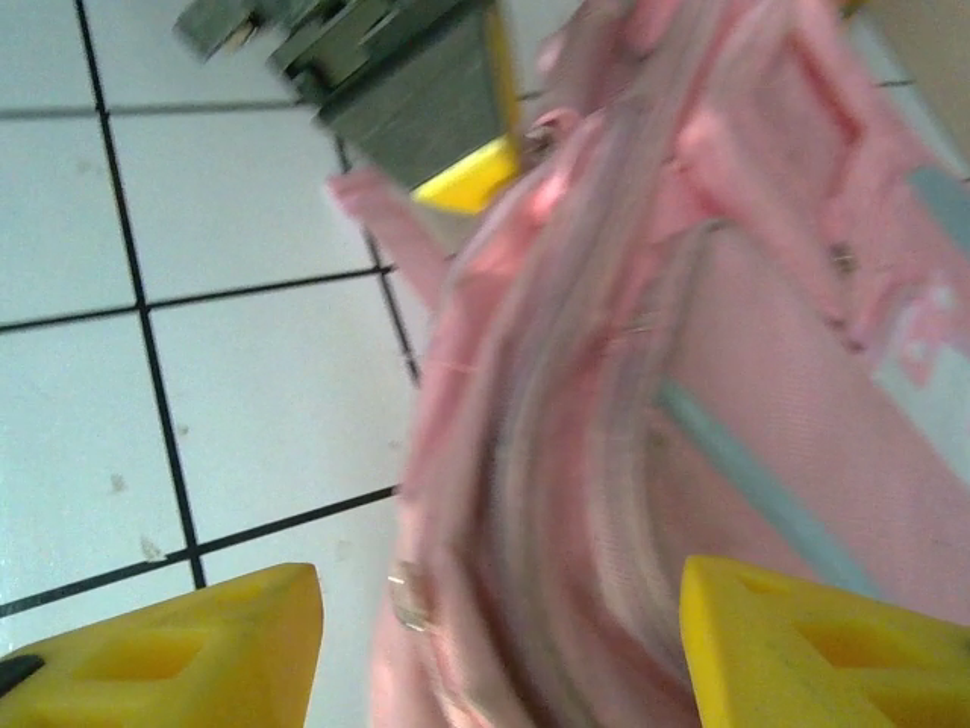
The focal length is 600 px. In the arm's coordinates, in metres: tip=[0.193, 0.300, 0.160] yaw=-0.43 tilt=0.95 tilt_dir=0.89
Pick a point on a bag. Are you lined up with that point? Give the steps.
Bag: pixel (625, 279)
Going straight down, the gripper lands at: (449, 605)
Error right in the image ≈ 0.051 m
Error up in the image ≈ 0.088 m
Image right, in the arm's axes = (cos(yaw), sin(yaw)) = (cos(-0.43), sin(-0.43)) = (0.909, -0.417)
Image up, in the arm's axes = (-sin(yaw), cos(yaw)) = (0.417, 0.909)
Move = error right × image right + error up × image up = 0.051 × (0.909, -0.417) + 0.088 × (0.417, 0.909) = (0.083, 0.059) m
New position = tip + move = (0.193, 0.300) + (0.083, 0.059) = (0.276, 0.359) m
Length of the move = √(0.083² + 0.059²) = 0.102 m
Lined up (within 0.02 m)? 0.102 ≥ 0.02, so no
